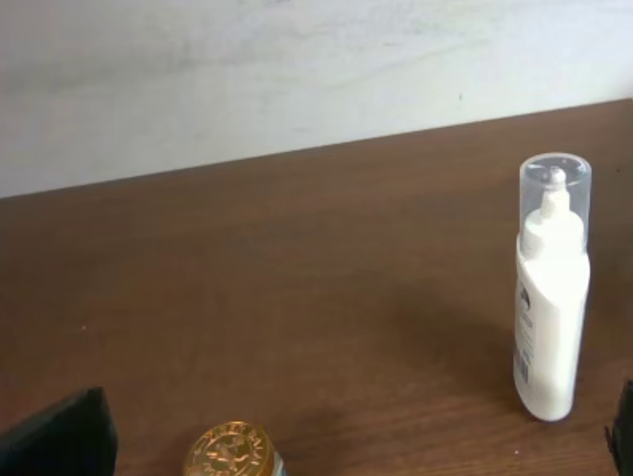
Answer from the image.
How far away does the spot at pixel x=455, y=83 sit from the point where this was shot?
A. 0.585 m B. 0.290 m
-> A.
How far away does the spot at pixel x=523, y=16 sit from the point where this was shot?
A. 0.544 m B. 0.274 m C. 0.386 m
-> A.
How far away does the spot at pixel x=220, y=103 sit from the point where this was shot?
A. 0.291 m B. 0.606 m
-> B.
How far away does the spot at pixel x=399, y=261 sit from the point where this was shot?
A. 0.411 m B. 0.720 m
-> A.
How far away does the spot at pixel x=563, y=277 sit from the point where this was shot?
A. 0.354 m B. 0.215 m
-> B.
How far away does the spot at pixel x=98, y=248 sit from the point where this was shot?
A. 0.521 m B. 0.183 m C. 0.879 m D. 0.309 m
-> A.
